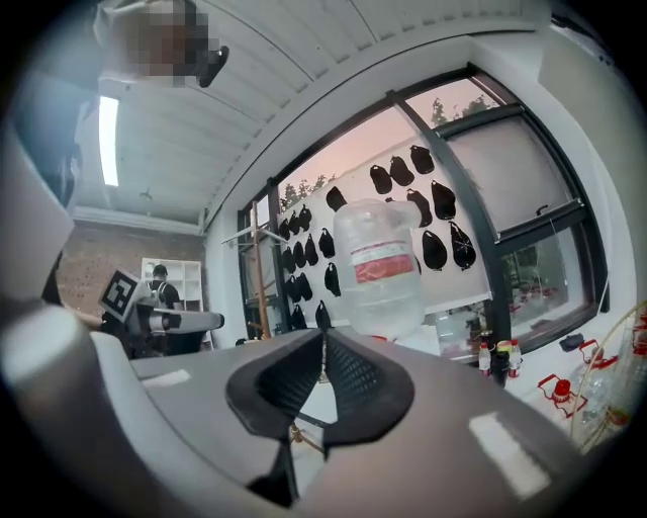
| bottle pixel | column 378, row 267 |
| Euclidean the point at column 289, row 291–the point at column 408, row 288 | 131cm. |
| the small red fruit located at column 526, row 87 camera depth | Can't see any small red fruit. |
